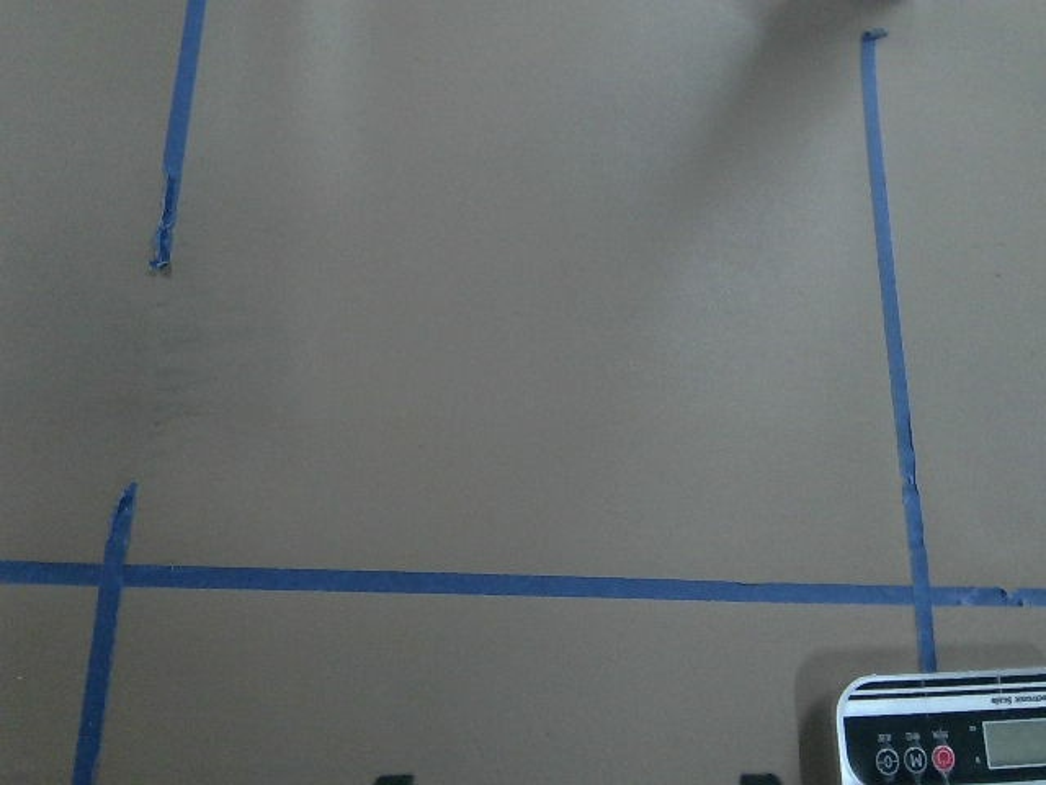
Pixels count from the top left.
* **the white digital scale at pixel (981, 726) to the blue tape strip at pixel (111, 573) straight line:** 16.5 in.
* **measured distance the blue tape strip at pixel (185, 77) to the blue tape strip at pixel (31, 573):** 10.3 in.
